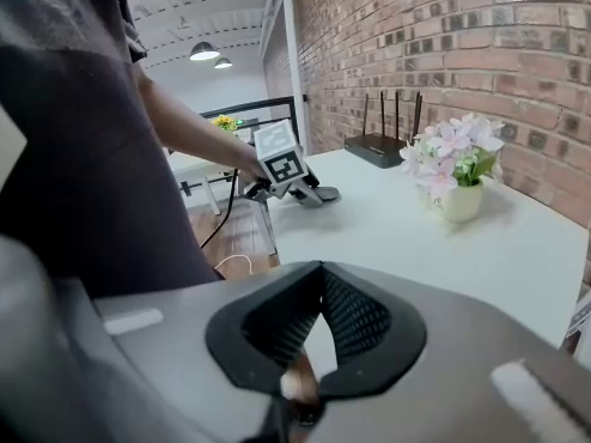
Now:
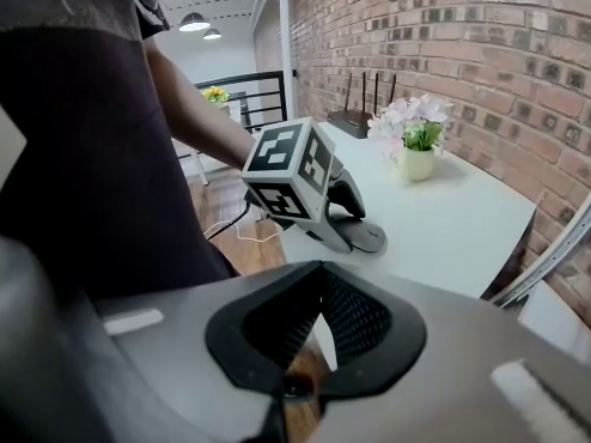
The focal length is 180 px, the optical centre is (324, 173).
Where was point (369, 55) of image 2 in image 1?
[384, 73]
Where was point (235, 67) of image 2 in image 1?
[246, 95]
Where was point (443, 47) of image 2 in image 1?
[471, 57]
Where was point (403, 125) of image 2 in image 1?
[453, 158]
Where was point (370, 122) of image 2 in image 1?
[403, 153]
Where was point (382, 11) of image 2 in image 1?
[395, 24]
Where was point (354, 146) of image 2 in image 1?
[380, 179]
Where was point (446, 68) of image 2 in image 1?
[478, 81]
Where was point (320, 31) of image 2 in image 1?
[328, 53]
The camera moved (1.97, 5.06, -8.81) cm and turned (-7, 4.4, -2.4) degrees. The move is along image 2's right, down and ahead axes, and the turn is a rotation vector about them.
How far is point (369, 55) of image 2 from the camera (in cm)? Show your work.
Match in image 1: (384, 73)
Lens distortion: too large to triangulate
Depth by eye: about 79.4 cm
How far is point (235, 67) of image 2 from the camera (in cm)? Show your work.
Match in image 1: (246, 95)
Lens distortion: too large to triangulate
Depth by eye: about 412.1 cm
